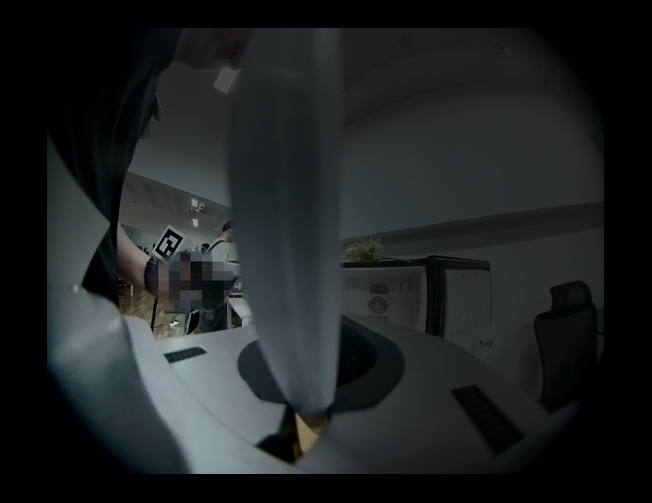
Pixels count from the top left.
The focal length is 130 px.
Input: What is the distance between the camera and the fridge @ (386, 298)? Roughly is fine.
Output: 58 centimeters
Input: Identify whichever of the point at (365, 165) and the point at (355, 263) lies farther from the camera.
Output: the point at (365, 165)
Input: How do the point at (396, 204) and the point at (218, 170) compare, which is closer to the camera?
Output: the point at (396, 204)
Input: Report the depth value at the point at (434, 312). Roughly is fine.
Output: 28 centimeters
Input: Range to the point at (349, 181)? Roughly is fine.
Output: 125 centimeters
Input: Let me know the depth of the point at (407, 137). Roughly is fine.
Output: 90 centimeters
